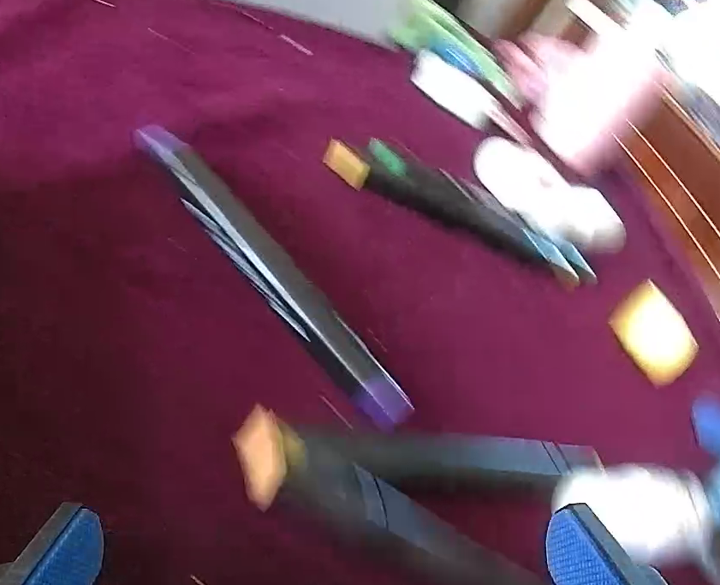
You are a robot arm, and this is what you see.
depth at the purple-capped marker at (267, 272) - 19 centimeters
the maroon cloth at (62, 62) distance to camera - 23 centimeters
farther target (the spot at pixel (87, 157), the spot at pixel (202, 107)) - the spot at pixel (202, 107)
